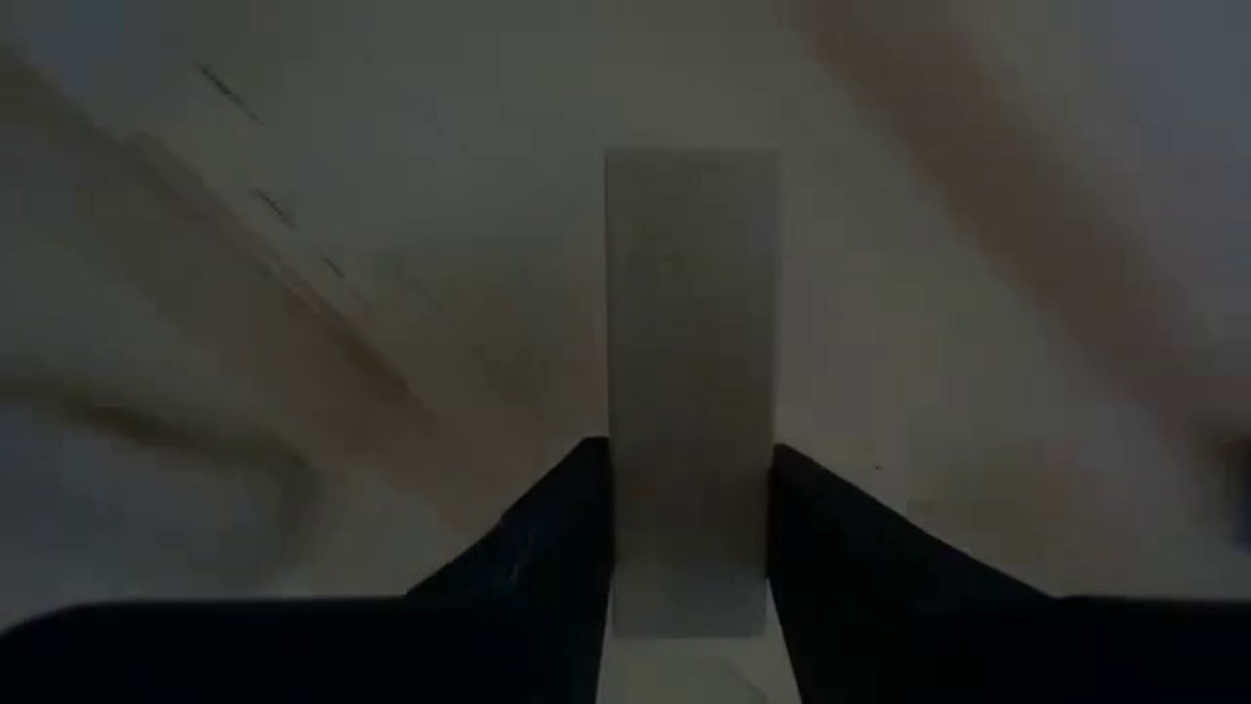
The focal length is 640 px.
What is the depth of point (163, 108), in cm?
11.7
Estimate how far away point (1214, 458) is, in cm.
16.1
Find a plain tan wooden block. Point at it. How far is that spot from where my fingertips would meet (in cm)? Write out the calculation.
Where the fingertips would meet: at (692, 462), depth ≈ 10.9 cm
Plain tan wooden block: at (689, 372), depth ≈ 9.0 cm
Ahead = object depth - fingertip depth = 9.0 - 10.9 = -1.9 cm
Right of the fingertips ≈ -0.2 cm
Down from the fingertips ≈ -1.6 cm
Distance = sqrt(ahead^2 + right^2 + down^2) = sqrt((-1.9)^2 + (-0.2)^2 + (-1.6)^2) = 2.5 cm
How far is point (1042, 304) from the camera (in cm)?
14.7
